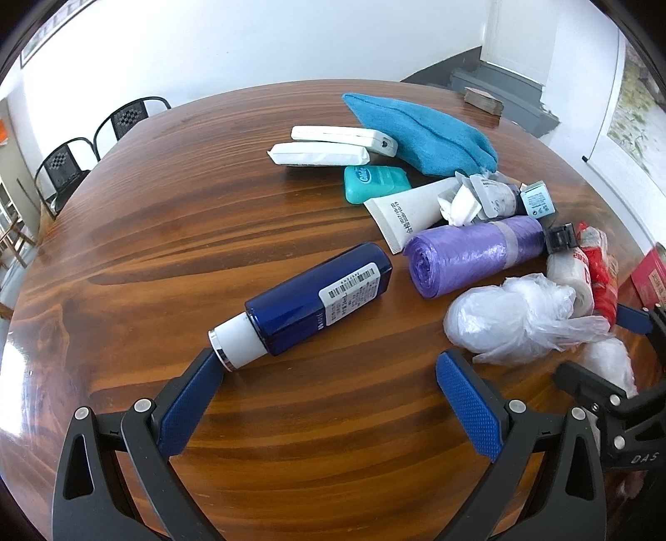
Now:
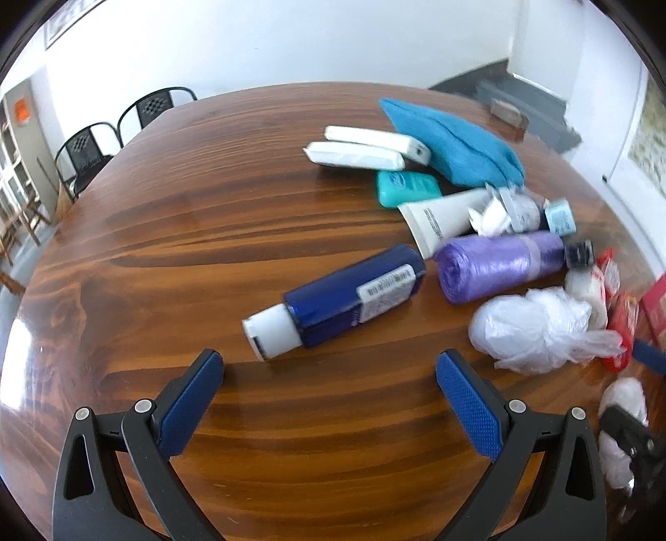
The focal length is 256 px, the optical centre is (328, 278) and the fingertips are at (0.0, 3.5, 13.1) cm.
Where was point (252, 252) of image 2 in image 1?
[223, 260]
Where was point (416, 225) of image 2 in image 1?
[384, 220]
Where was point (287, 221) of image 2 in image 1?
[258, 225]
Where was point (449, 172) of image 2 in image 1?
[418, 163]
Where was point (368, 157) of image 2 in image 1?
[332, 154]
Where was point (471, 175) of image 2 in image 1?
[441, 164]
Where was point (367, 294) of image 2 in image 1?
[329, 297]
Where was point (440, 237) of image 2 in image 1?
[409, 231]
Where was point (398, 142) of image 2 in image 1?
[362, 137]
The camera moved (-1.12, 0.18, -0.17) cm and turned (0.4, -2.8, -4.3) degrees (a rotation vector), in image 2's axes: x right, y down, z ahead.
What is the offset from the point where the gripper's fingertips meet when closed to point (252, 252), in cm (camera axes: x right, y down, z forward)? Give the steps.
Same point in image 1: (223, 260)
Lens distortion: too large to triangulate
Estimated depth ~ 15.9 cm
Right of the camera ~ -4.9 cm
Down from the camera ~ -1.6 cm
Offset = (right, down, depth) - fingertips = (-4.9, -1.6, 15.9) - (0.0, 3.5, 13.1) = (-4.9, -5.1, 2.8) cm
If I closed now, would that point be between the fingertips? no
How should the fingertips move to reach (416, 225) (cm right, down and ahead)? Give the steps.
Same point in image 1: (384, 220)
Lens distortion: too large to triangulate
Estimated depth ~ 15.4 cm
Right of the camera ~ 5.6 cm
Down from the camera ~ -3.3 cm
Offset = (right, down, depth) - fingertips = (5.6, -3.3, 15.4) - (0.0, 3.5, 13.1) = (5.6, -6.8, 2.3) cm
If I closed now, would that point be between the fingertips? no
